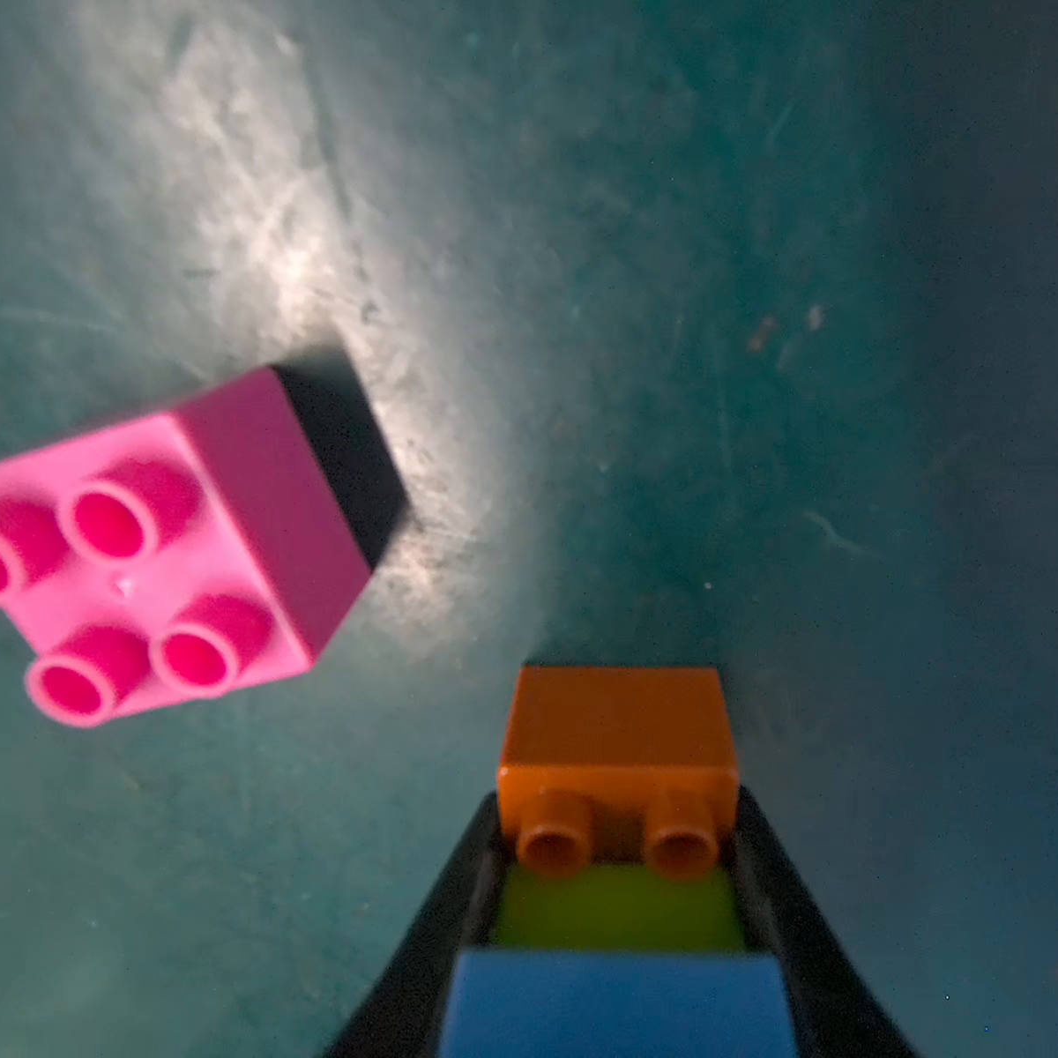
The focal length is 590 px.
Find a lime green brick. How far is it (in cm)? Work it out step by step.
Pixel: (619, 905)
Edges: (498, 905), (735, 910)
Apparent size = √((735 − 498)² + (910 − 905)²) = 237 px
Physical size ≈ 2.9 cm
Depth = focal length × physical size ÷ apparent size = 590 × 2.9 ÷ 237 = 7.2 cm
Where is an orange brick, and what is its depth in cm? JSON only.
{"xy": [614, 733], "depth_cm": 7.9}
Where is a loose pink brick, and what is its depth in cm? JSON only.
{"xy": [153, 549], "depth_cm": 6.0}
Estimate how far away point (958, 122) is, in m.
0.065
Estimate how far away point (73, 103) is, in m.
0.066
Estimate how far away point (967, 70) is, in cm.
6.3
